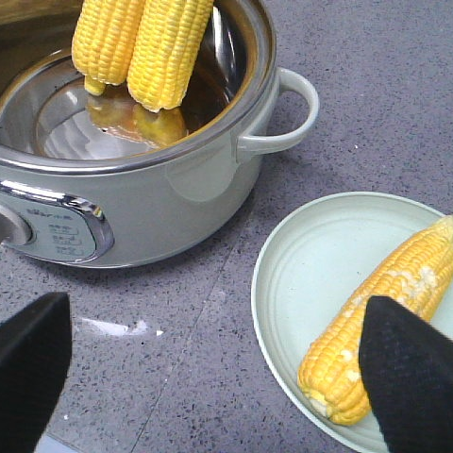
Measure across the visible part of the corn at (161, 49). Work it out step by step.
Physical size ~ 4.6 cm
Opposite edges: (136, 43), (195, 59)
Size in the image = sqrt((195 - 136)**2 + (59 - 43)**2) = 61 px
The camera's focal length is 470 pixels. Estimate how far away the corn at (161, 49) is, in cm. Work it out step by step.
Distance = focal length * physical size / size in the image = 470 * 4.6 / 61 = 35.4 cm
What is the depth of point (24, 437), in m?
0.094
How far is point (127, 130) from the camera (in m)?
0.399
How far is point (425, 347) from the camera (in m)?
0.091
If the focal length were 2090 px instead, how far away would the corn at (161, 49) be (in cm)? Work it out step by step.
Distance = focal length * physical size / size in the image = 2090 * 4.6 / 61 = 157.6 cm
